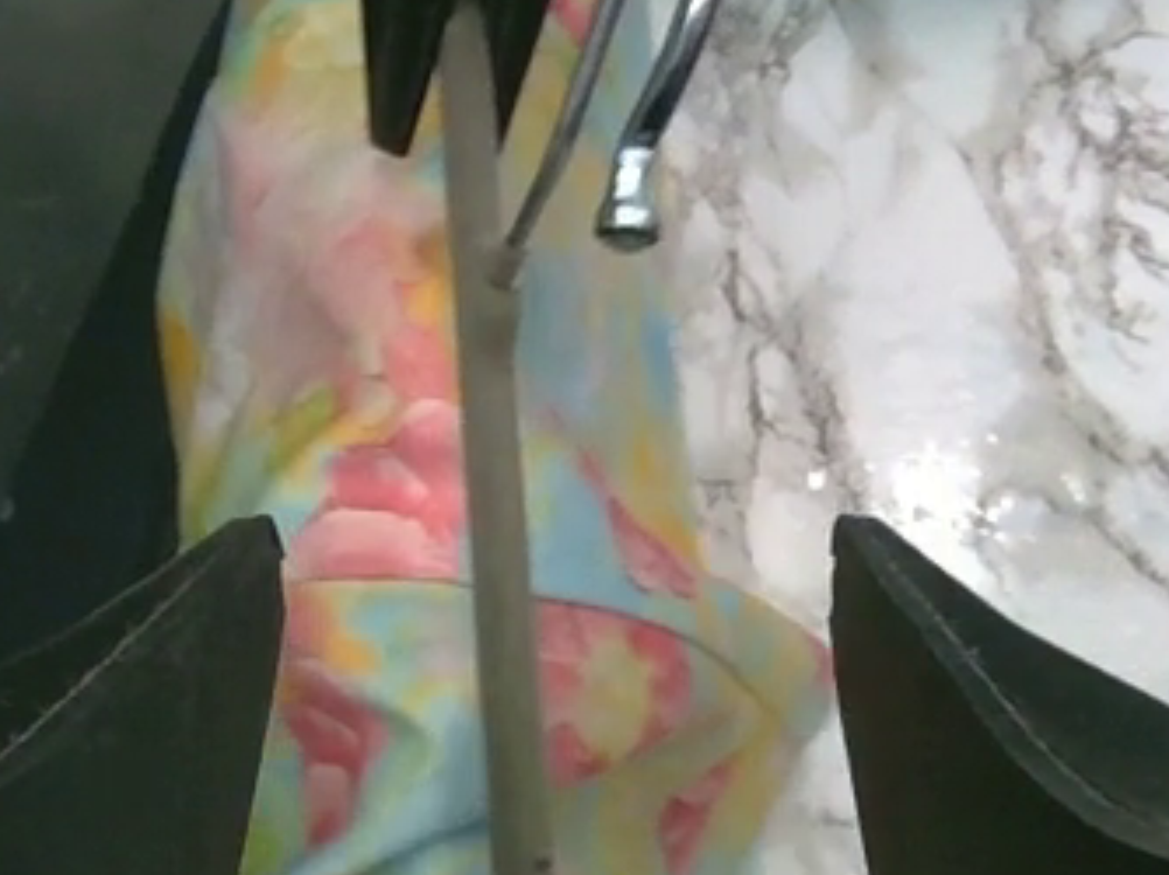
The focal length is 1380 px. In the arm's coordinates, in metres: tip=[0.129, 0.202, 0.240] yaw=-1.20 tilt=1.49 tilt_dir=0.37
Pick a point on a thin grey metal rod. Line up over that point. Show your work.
Thin grey metal rod: at (470, 155)
Going straight down, the gripper lands at: (583, 786)
Gap right in the image ≈ -0.012 m
Gap up in the image ≈ 0.061 m
Image right, in the arm's axes = (cos(yaw), sin(yaw)) = (cos(-1.20), sin(-1.20)) = (0.362, -0.932)
Image up, in the arm's axes = (-sin(yaw), cos(yaw)) = (0.932, 0.362)
Move = gap right · image right + gap up · image up = -0.012 · (0.362, -0.932) + 0.061 · (0.932, 0.362) = (0.053, 0.033) m
New position = tip + move = (0.129, 0.202) + (0.053, 0.033) = (0.182, 0.235) m
Length of the move = √(0.053² + 0.033²) = 0.062 m
Lined up before the move (within 0.02 m)? 0.062 ≥ 0.02, so no
